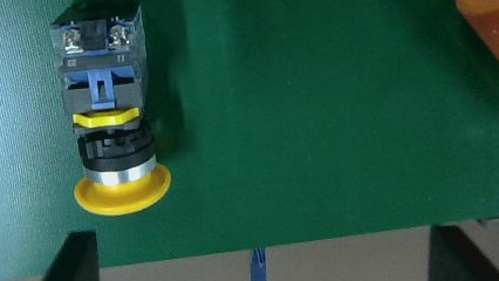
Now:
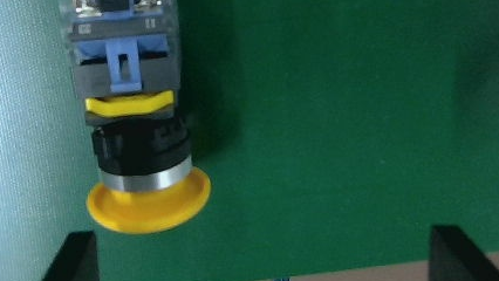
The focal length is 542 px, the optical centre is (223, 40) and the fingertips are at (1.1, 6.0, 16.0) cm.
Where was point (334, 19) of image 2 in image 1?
[268, 47]
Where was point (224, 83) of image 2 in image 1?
[182, 97]
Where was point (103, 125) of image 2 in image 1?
[86, 134]
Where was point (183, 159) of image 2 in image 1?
[149, 158]
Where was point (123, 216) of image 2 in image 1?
[102, 202]
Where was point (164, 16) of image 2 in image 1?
[131, 53]
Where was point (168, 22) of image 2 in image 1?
[134, 58]
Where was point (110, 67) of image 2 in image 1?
[91, 90]
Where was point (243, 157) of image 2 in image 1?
[197, 155]
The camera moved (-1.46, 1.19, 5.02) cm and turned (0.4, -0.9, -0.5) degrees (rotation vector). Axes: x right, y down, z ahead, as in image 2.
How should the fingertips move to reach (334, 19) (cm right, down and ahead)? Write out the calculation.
Same point in image 1: (268, 47)
Lens distortion: small
With the camera's turn undone = (268, 47) rotated by (-0.4, 0.9, 0.5) degrees = (277, 51)
Shift in x = 277 - 334 = -57 px
Pixels from centre = 277 - 223 = 54 px
Depth = (focal length * move right - pixels from centre * move ahead) / shift = (542 * (-1.46) - 54 * 5.02) / (-57) = (-791.32 - 271.08) / (-57) = -1062.4 / (-57) = 18.6 cm
Right of the camera = (x - centre x) * depth / focal length = (334 - 223) * 18.6 / 542 = 3.8 cm
Down from the camera = (y - centre y) * depth / focal length = (19 - 40) * 18.6 / 542 = -0.7 cm
Offset = (right, down, depth) - fingertips = (3.8, -0.7, 18.6) - (1.1, 6.0, 16.0) = (2.7, -6.7, 2.6) cm
Between the fingers? no
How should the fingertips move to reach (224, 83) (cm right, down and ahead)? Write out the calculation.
Same point in image 1: (182, 97)
Lens distortion: small
With the camera's turn undone = (182, 97) rotated by (-0.4, 0.9, 0.5) degrees = (190, 100)
Shift in x = 190 - 224 = -34 px
Pixels from centre = 190 - 223 = -33 px
Depth = (focal length * move right - pixels from centre * move ahead) / shift = (542 * (-1.46) - (-33) * 5.02) / (-34) = (-791.32 - (-165.66)) / (-34) = -625.66 / (-34) = 18.4 cm
Right of the camera = (x - centre x) * depth / focal length = (224 - 223) * 18.4 / 542 = 0.0 cm
Down from the camera = (y - centre y) * depth / focal length = (83 - 40) * 18.4 / 542 = 1.5 cm
Offset = (right, down, depth) - fingertips = (0.0, 1.5, 18.4) - (1.1, 6.0, 16.0) = (-1.1, -4.5, 2.4) cm
Between the fingers? no
